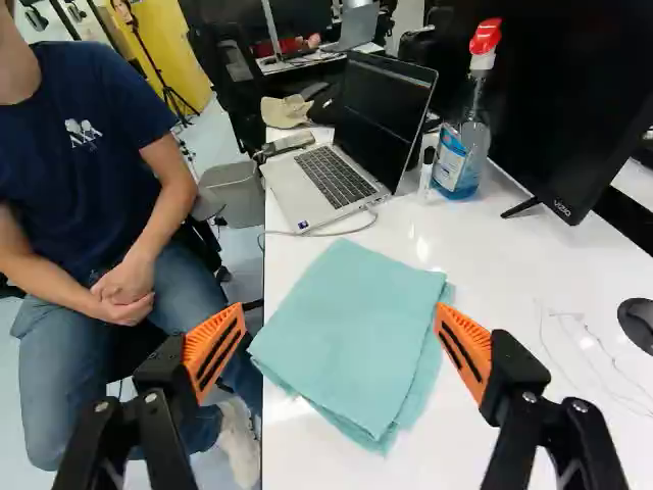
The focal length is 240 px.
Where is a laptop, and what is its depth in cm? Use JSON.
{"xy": [320, 184], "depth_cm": 56.9}
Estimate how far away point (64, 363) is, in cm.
51.6
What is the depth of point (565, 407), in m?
0.104
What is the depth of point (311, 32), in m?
1.702
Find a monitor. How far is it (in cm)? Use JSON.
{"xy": [382, 117], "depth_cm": 51.4}
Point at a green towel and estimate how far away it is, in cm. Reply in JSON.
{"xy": [350, 344], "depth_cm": 31.8}
